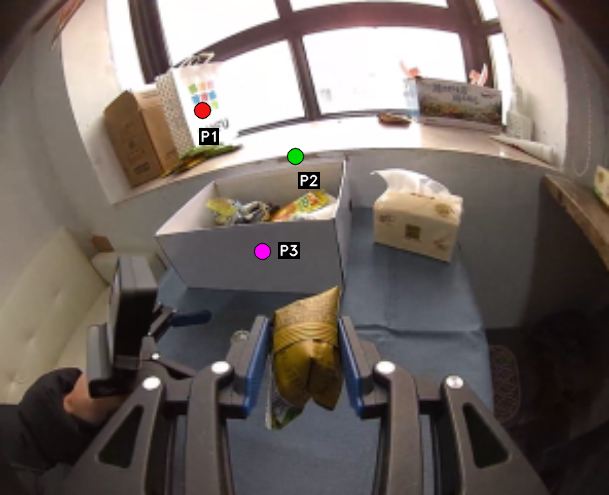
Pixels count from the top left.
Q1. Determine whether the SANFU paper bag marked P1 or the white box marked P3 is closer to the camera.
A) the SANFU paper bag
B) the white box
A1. B) the white box

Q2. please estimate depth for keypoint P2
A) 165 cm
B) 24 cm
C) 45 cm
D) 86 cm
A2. C) 45 cm

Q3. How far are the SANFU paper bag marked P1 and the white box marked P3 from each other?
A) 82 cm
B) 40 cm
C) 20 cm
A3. A) 82 cm

